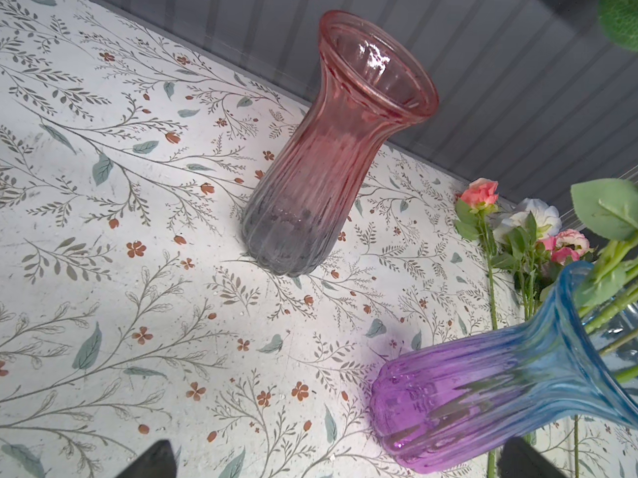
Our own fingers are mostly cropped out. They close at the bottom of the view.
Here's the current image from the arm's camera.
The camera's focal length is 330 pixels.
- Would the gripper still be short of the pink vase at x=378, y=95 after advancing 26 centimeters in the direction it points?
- nope
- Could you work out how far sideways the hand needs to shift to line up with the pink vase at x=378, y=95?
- Close to 2.8 centimeters to the right.
